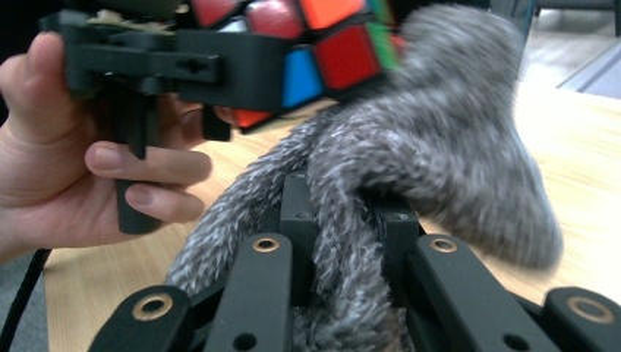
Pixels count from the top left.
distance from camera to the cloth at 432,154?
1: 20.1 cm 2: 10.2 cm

2

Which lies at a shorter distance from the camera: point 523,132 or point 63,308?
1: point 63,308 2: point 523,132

1

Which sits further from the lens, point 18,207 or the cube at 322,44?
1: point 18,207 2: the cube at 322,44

1

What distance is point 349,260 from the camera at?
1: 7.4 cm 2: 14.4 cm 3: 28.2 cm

1

